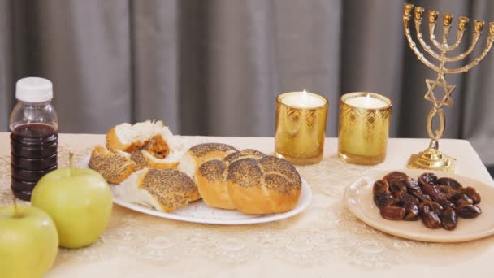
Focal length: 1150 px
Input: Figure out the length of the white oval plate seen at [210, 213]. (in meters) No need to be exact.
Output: That's around 0.2 meters.
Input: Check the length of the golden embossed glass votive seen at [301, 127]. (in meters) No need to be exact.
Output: 0.1 meters, roughly.
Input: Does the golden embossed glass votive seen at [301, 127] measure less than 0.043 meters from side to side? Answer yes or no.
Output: no
